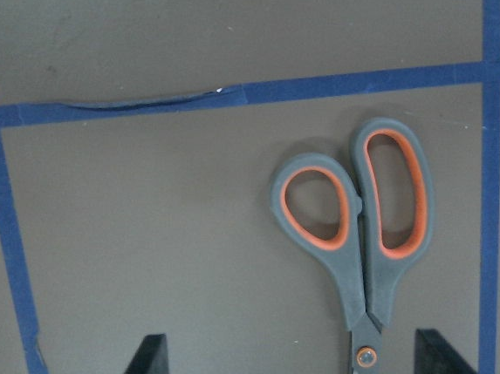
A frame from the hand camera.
### With the camera at the origin and axes x forward, y right, z down, what are the coordinates of the handle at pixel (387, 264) in cm?
[19.9, 6.4, 3.4]

### Quick one: the scissors relative to the gripper fingertips, in cm, axes x forward, y right, z down?
[4.0, 4.1, -1.8]

